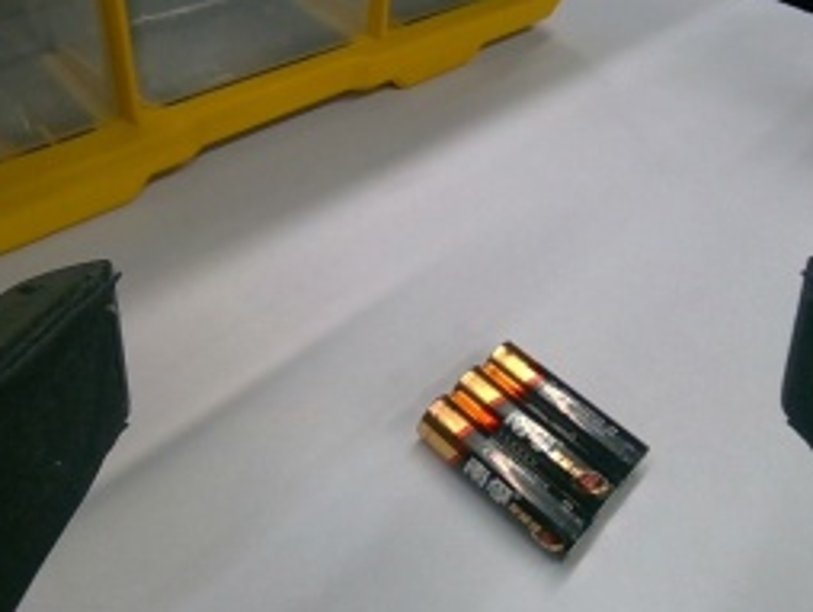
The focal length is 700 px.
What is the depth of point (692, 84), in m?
0.370
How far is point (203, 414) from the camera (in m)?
0.193
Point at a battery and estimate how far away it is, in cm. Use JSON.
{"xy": [510, 485], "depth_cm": 17.6}
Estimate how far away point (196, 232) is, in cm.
24.6
